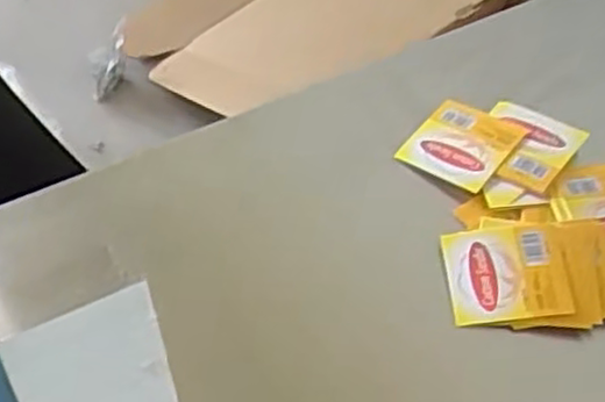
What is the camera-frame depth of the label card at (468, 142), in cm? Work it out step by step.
Edge pixels: (394, 159), (525, 132)
Real span across the view: about 5.6 cm
Apparent span = sqrt((525 - 394)^2 + (159 - 132)^2) = 134 px
Focal length: about 830 px
Distance from the camera = focal length * real span / apparent span = 830 * 5.6 / 134 = 34.7 cm
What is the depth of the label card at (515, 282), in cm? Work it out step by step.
Edge pixels: (444, 274), (567, 275)
Real span across the view: about 4.6 cm
Apparent span = sqrt((567 - 444)^2 + (275 - 274)^2) = 123 px
Distance from the camera = focal length * real span / apparent span = 830 * 4.6 / 123 = 31.0 cm
